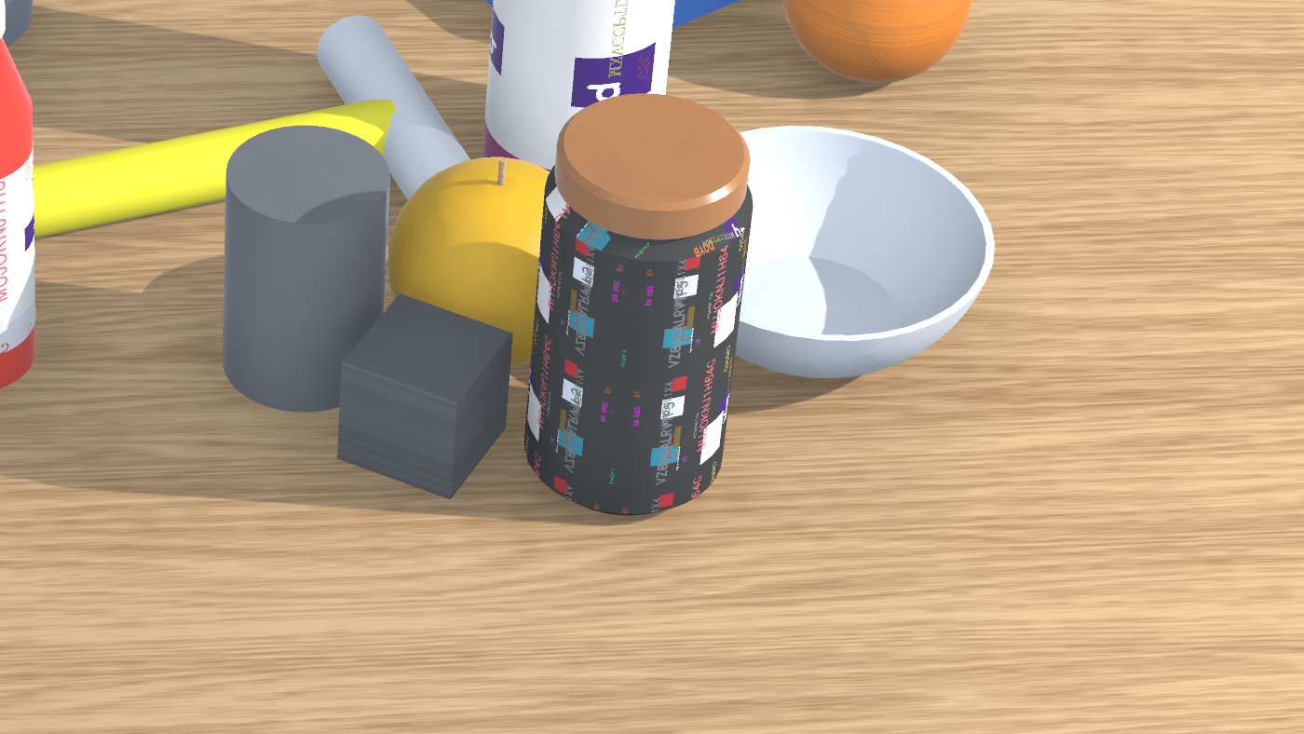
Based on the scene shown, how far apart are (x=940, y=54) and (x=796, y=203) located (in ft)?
0.36

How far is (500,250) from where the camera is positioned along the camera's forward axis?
1397 millimetres

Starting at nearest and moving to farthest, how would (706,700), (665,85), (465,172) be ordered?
(706,700)
(465,172)
(665,85)

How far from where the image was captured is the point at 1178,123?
1.59m

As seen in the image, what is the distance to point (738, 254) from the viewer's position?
1.33 m

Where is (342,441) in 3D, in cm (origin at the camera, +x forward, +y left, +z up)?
(139.3, 10.4, -2.5)

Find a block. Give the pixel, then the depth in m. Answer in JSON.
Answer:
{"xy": [424, 396], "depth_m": 1.365}

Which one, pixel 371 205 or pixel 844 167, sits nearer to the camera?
pixel 371 205

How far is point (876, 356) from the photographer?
141.5 centimetres

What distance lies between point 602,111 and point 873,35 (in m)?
0.24

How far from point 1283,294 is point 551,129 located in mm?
272

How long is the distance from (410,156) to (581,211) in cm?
19.3

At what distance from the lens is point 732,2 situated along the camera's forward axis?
5.337 ft

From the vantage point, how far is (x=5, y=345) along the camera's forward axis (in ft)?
4.60

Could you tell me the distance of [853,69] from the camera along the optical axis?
5.146 feet

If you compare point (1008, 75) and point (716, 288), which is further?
point (1008, 75)

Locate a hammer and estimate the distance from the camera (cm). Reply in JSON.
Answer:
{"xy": [203, 157], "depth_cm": 148.3}

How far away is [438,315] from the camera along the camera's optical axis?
139.5cm

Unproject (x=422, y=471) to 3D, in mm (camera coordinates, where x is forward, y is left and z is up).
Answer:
(1385, 76, -35)
